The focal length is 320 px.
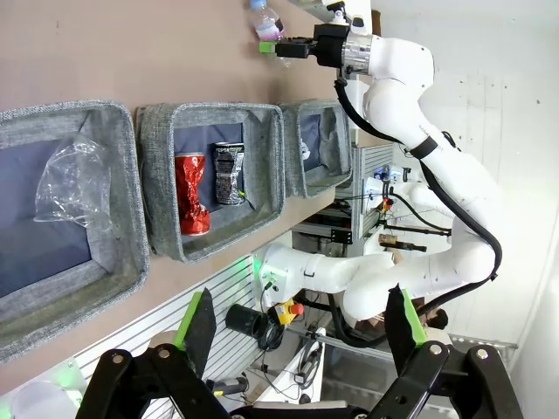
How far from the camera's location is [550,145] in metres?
2.52

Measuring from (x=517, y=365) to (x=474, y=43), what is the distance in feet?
12.77

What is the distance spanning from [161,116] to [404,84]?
1.377 ft

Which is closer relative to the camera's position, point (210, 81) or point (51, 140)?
point (51, 140)

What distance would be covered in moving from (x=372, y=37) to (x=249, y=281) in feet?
2.46

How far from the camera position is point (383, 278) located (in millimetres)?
814

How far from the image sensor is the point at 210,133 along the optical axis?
0.53 meters

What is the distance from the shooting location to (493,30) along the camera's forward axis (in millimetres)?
2566

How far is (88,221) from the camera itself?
349 mm

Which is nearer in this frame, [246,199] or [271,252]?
[246,199]

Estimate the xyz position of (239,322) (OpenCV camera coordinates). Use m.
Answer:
(-0.123, 0.314, 0.877)

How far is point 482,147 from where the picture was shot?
2990mm

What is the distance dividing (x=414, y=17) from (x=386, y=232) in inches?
103.87

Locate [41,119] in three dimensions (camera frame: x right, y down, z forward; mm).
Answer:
(-269, -107, 269)

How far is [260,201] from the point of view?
0.65 meters

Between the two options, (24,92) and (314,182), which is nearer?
(24,92)

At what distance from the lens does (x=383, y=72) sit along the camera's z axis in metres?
0.52
